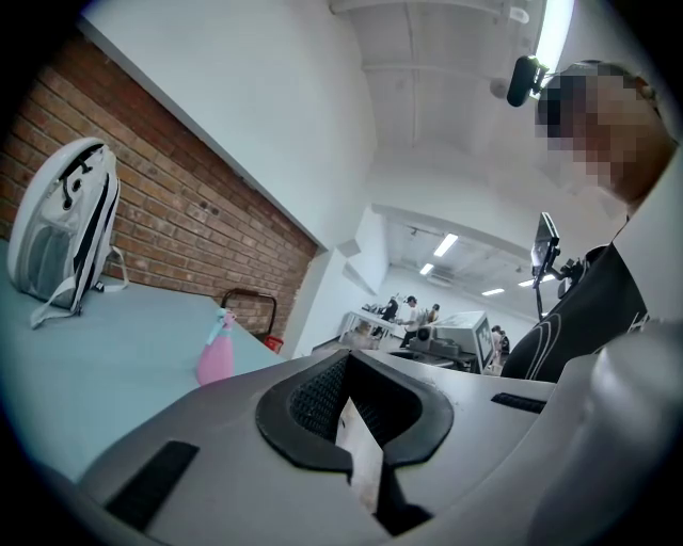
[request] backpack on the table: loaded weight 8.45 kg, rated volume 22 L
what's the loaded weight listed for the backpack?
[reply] 8.45 kg
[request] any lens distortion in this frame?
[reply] yes, strong fisheye
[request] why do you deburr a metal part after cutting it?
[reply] To remove sharp edges and leftover bits so it's safe to handle and fits properly.
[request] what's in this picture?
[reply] A fisheye view over a grey gripper in a bright white-walled workshop, with a table holding a backpack and a pink bottle, a brick wall, and people and equipment around.
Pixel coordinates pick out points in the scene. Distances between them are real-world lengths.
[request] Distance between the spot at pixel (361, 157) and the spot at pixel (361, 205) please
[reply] About 1.9 feet
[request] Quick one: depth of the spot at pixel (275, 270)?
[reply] About 4.1 feet
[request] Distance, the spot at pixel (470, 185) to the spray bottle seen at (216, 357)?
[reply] About 8.0 feet
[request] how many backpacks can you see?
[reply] one
